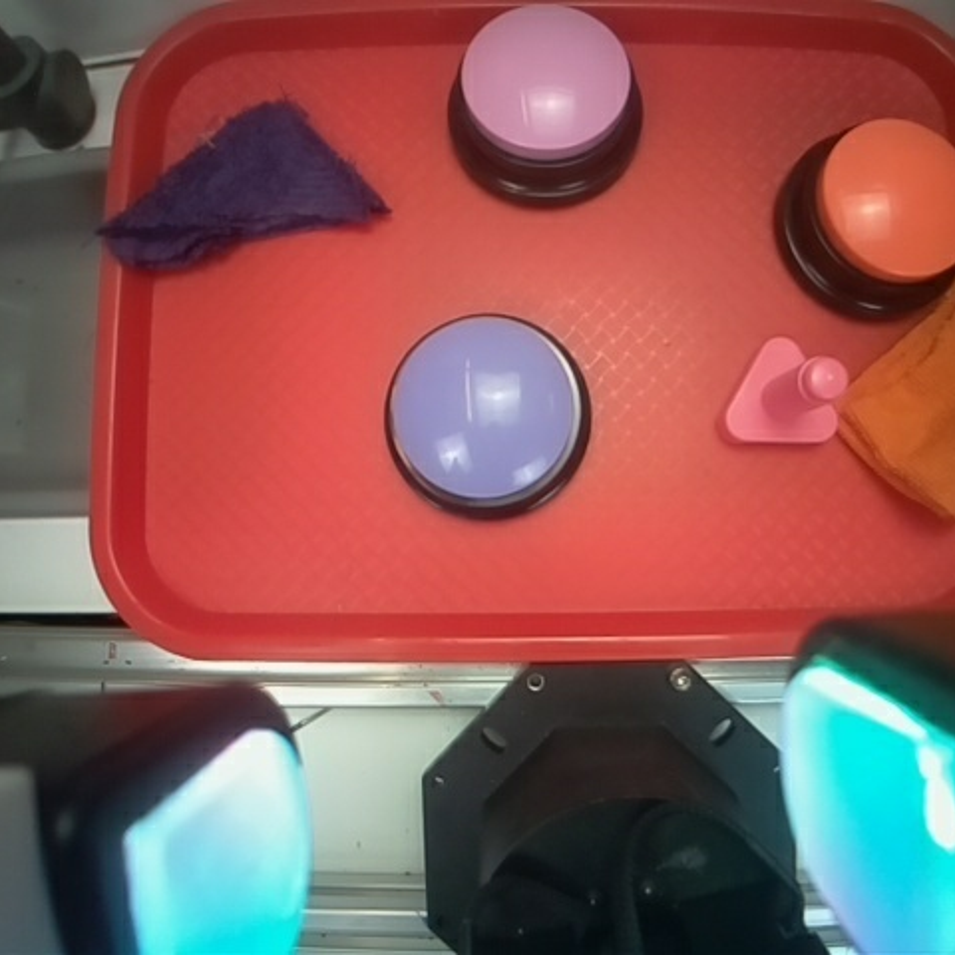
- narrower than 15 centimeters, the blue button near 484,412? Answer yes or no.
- yes
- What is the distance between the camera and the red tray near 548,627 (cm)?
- 27.5 centimeters
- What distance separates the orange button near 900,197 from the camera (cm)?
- 26.2 centimeters
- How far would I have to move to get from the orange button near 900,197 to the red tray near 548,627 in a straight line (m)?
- 0.230 meters
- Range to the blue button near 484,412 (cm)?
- 25.4 centimeters
